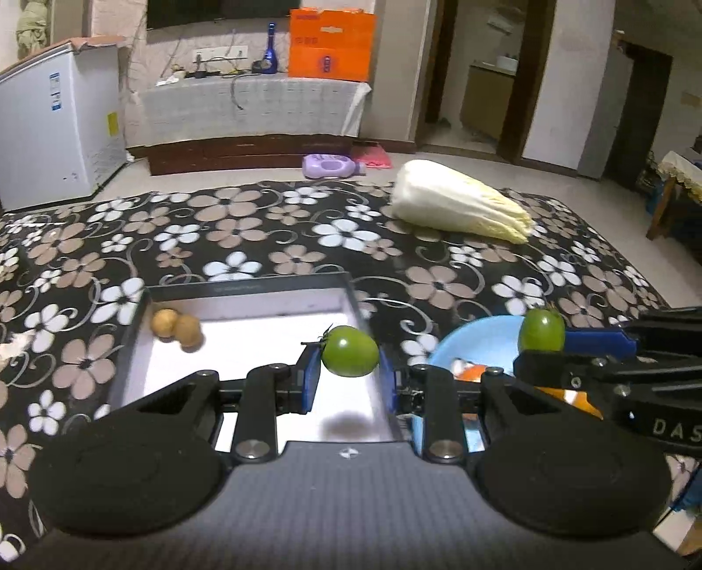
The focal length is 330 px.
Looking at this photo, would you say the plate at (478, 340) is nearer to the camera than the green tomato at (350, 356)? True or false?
false
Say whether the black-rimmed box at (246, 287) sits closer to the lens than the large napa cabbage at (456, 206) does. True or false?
true
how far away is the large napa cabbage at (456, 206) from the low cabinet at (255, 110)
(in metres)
1.425
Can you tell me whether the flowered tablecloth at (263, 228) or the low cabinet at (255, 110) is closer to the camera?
flowered tablecloth
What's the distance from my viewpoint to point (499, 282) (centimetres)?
35.2
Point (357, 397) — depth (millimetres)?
223
